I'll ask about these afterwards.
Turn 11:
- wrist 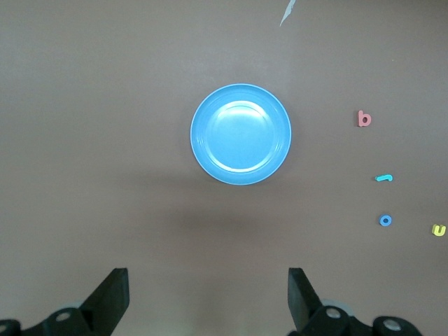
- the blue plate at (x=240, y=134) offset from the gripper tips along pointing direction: 15 inches
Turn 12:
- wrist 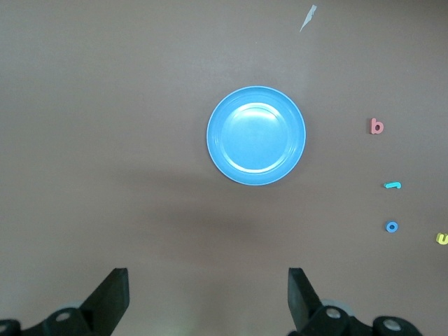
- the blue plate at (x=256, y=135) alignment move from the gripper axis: right by 3 inches and up by 4 inches
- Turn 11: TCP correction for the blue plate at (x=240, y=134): right by 2 inches and up by 4 inches
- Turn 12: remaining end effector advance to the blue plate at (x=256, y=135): 16 inches
